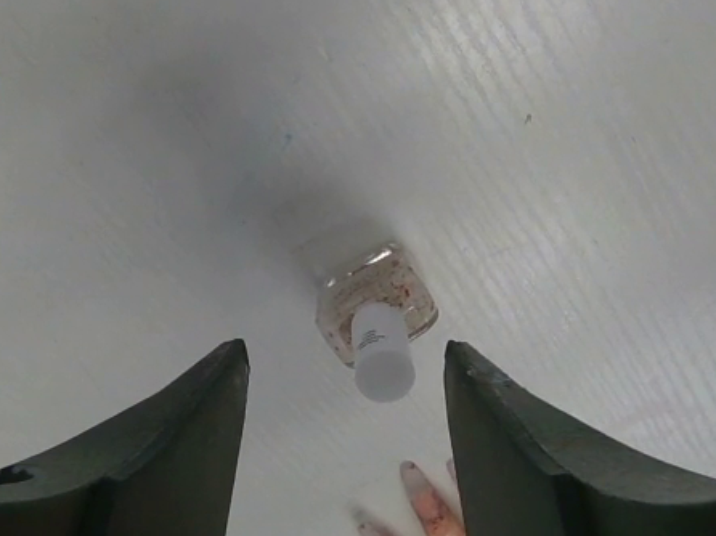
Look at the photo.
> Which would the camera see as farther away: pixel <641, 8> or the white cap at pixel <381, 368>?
Pixel <641, 8>
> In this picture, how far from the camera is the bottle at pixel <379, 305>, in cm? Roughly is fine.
~19 cm
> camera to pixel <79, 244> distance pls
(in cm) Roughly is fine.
~21 cm
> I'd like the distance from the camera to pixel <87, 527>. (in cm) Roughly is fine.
~6 cm
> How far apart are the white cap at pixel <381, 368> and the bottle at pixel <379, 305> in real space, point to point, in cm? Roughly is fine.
~3 cm
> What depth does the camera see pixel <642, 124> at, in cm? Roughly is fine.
~20 cm
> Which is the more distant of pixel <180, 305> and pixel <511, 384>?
Pixel <180, 305>
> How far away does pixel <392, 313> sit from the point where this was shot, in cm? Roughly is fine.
~19 cm
